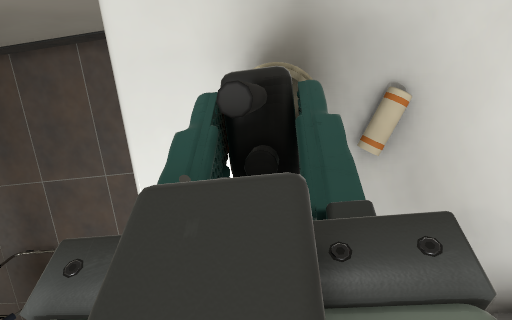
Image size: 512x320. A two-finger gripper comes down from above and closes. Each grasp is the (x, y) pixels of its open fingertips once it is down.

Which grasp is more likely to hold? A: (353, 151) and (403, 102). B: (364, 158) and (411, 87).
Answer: B

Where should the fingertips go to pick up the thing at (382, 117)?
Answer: [[361, 111], [401, 130]]

